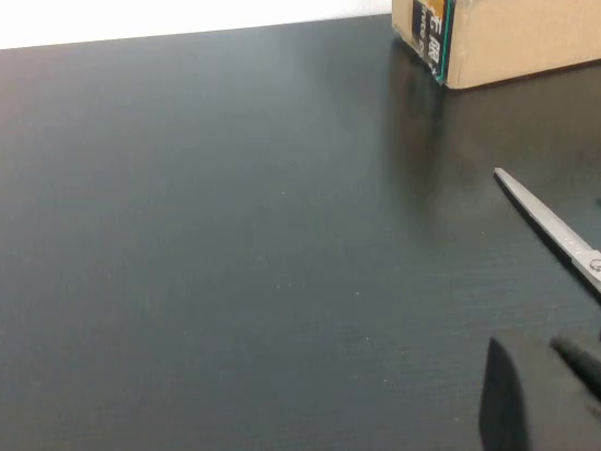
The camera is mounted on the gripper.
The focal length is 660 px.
What is the distance between the camera and pixel x=113, y=133 in cm?
45.1 cm.
Can you tell if the scissors at pixel x=566, y=242 is more than 67 cm away from the camera? Answer yes or no.
No.
I'm trying to tell which is farther from the camera, pixel x=243, y=441 or pixel x=241, y=334.
Pixel x=241, y=334.
